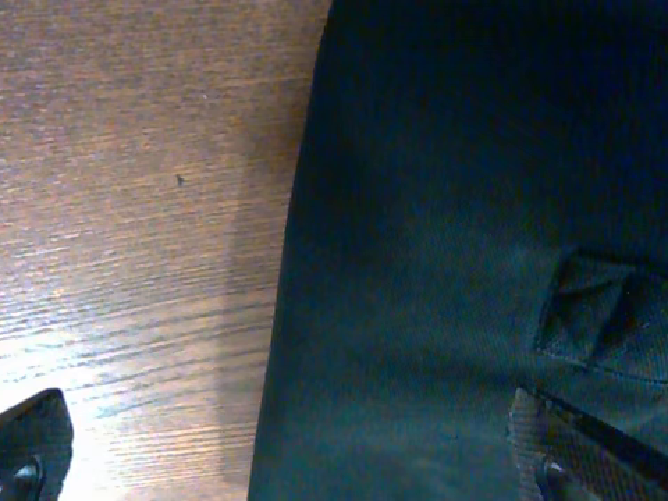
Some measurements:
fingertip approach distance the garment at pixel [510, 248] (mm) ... 53
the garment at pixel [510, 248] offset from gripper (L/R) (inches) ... 2.6 to the right
